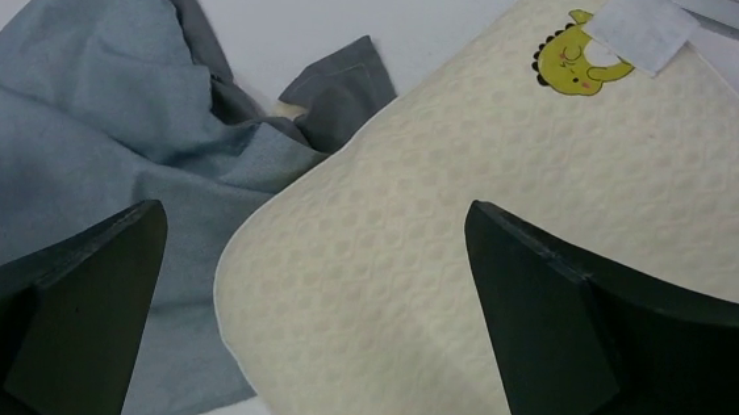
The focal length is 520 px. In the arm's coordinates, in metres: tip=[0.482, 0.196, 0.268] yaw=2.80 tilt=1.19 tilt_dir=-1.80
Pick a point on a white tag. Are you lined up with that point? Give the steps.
White tag: pixel (647, 24)
Where the gripper would land if it went straight down: (397, 260)
Error right in the picture ≈ 0.155 m
Error up in the picture ≈ 0.132 m
Picture right, in the arm's axes = (cos(yaw), sin(yaw)) = (cos(2.80), sin(2.80)) = (-0.942, 0.335)
Picture up, in the arm's axes = (-sin(yaw), cos(yaw)) = (-0.335, -0.942)
Move = error right × picture right + error up × picture up = 0.155 × (-0.942, 0.335) + 0.132 × (-0.335, -0.942) = (-0.190, -0.072) m
Target = tip + move = (0.482, 0.196) + (-0.190, -0.072) = (0.292, 0.124) m
Distance to move = √((-0.190)² + (-0.072)²) = 0.203 m
Lined up (within 0.02 m)? 0.203 ≥ 0.02, so no
